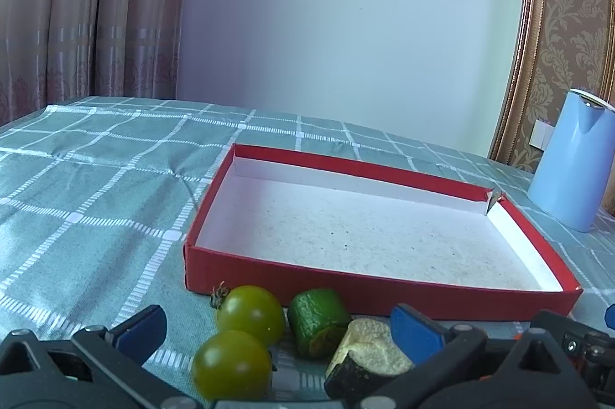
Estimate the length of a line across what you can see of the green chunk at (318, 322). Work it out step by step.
Physical size: about 3.0 cm
Edge pixels: (292, 331), (349, 313)
Size in the image = sqrt((349 - 292)^2 + (331 - 313)^2) = 60 px
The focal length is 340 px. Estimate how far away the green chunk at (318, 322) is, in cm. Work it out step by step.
Distance from the camera = focal length * physical size / size in the image = 340 * 3.0 / 60 = 17.0 cm
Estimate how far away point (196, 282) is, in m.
0.193
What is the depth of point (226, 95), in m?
1.250
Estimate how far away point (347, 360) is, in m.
0.135
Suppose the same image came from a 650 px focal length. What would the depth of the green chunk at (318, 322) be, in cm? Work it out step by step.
Distance from the camera = focal length * physical size / size in the image = 650 * 3.0 / 60 = 32.5 cm
